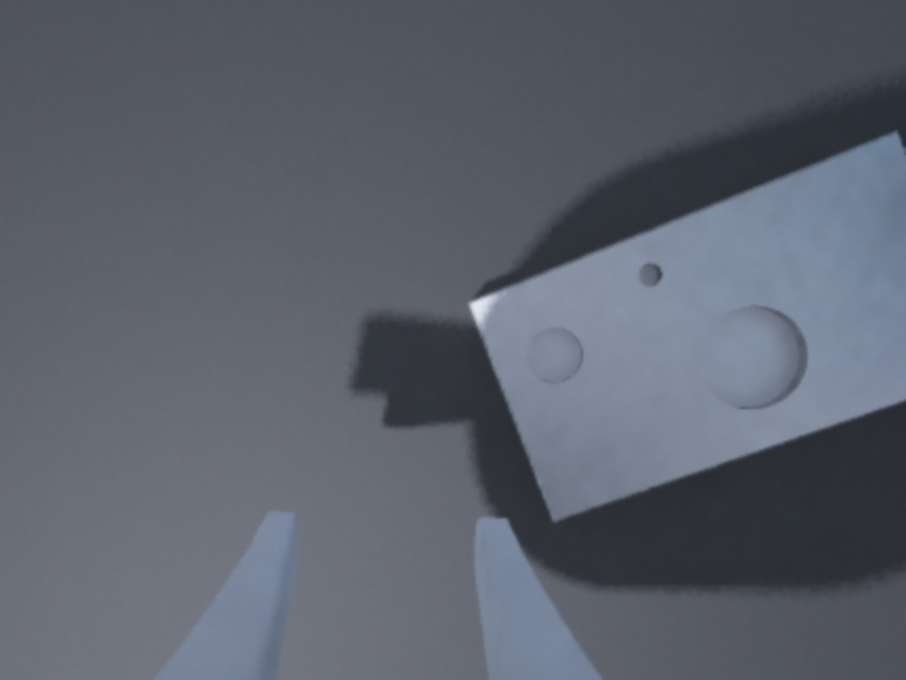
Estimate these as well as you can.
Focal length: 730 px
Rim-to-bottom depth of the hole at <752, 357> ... 4 mm
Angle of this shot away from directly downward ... 3°
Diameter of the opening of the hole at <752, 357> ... 20 mm
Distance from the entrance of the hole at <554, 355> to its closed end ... 3 mm
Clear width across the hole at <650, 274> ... 4 mm
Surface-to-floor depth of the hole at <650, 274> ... 4 mm
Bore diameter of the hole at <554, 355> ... 11 mm
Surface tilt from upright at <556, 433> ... 90°
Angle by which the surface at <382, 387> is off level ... 0°
